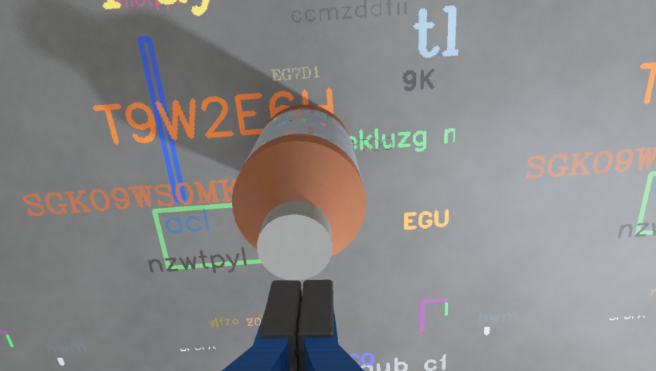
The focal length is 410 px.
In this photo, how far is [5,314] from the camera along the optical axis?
33.6cm

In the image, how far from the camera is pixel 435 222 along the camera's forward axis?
0.313m

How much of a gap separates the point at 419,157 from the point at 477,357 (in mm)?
197

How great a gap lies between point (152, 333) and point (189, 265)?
76 millimetres

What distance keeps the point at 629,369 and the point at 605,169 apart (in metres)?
0.203

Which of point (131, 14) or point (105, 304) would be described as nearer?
point (131, 14)

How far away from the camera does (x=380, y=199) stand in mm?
305

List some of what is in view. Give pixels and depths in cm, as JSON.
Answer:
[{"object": "bottle", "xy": [300, 192], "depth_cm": 17.6}]

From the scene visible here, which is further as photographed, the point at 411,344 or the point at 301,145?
the point at 411,344

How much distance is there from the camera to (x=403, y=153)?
292mm

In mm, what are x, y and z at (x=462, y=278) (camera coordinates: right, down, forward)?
(109, 75, 332)

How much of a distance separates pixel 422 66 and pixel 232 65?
0.410 ft

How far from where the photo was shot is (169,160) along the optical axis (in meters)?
0.291

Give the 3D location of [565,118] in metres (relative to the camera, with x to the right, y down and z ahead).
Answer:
(0.165, -0.047, 0.286)

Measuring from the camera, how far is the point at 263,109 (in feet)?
0.915

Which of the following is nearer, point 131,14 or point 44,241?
point 131,14

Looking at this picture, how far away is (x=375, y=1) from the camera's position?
256 millimetres

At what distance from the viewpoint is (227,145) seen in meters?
0.288
